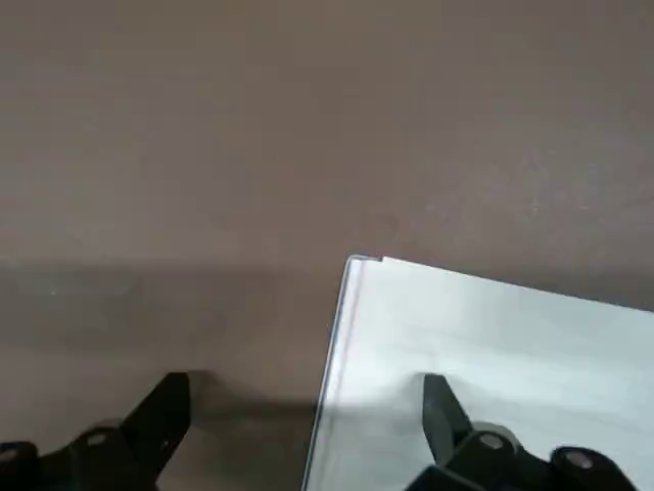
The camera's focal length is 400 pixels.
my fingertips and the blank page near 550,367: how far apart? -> 8.9cm in a straight line.
